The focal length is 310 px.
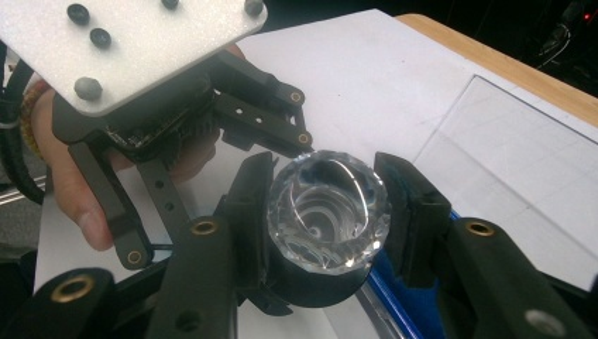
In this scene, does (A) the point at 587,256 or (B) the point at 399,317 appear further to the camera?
(A) the point at 587,256

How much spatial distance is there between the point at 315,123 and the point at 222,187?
116mm

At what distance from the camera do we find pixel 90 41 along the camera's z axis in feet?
0.27

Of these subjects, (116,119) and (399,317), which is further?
(399,317)

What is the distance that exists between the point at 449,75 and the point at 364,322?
1.055 ft

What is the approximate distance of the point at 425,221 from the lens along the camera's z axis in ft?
0.25

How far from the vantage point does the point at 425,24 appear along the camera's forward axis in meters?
0.53

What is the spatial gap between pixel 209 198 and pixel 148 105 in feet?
0.43

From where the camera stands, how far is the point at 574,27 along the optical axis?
4.776ft

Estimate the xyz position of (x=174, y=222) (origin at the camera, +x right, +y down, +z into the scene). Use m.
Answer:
(-0.051, 0.022, 0.124)

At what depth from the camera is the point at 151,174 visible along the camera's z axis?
125 millimetres

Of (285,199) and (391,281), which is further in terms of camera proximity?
(391,281)

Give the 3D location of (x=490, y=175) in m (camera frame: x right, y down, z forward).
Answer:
(0.165, 0.006, 0.263)

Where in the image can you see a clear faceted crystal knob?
(327, 212)

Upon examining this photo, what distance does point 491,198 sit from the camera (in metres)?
0.25

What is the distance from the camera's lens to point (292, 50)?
0.42 meters

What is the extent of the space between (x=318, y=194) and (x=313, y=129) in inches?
8.65

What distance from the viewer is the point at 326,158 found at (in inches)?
3.59
